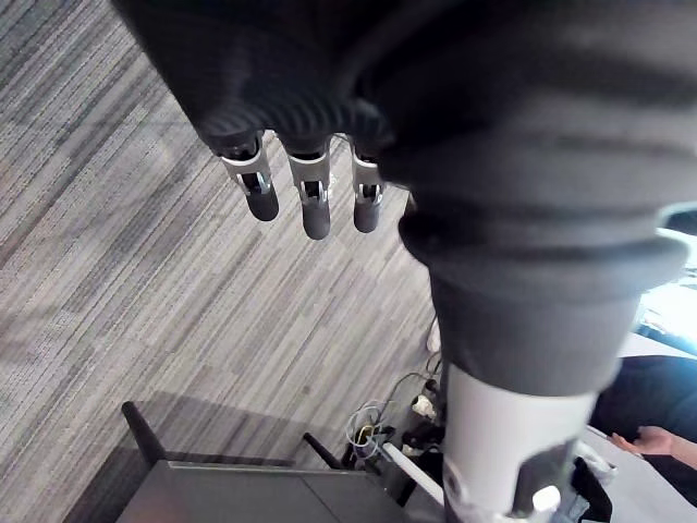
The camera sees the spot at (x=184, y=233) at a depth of 699 mm.
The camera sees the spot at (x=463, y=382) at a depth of 76 mm.
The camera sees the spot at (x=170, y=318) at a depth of 742 mm.
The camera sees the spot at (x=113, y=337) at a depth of 673 mm.
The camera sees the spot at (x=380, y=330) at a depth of 1376 mm.
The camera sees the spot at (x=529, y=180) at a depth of 46 mm.
